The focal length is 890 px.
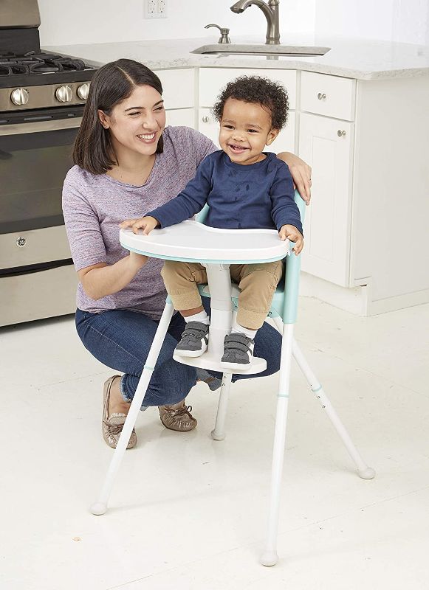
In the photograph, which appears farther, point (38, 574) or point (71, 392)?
point (71, 392)

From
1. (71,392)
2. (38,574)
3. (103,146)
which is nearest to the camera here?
(38,574)

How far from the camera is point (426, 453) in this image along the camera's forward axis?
7.70ft

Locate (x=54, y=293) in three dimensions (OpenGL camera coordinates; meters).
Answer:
(-0.59, 0.00, -3.25)

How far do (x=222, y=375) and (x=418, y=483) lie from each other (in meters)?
0.56

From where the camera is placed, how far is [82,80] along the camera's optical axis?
307 centimetres

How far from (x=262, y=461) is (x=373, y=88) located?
1.44 m

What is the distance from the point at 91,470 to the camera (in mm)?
2262

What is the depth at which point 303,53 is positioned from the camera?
12.3 feet

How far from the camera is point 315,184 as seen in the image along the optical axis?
130 inches

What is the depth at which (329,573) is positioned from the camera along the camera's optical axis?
72.7 inches

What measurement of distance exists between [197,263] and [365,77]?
1333mm

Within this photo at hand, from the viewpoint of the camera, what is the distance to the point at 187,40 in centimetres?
400

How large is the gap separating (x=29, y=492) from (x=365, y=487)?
0.82 m

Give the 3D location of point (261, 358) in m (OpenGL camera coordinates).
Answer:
(0.12, -0.16, -2.21)

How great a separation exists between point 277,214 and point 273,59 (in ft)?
5.32

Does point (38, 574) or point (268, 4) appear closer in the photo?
point (38, 574)

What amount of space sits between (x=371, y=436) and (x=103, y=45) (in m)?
2.21

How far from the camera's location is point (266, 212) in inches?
77.4

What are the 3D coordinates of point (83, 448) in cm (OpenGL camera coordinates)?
(-35, -41, -238)

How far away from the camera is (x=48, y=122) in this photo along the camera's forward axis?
3.07 metres

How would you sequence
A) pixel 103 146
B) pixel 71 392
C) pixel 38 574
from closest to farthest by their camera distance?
pixel 38 574 → pixel 103 146 → pixel 71 392

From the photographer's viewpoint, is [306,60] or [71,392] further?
[306,60]
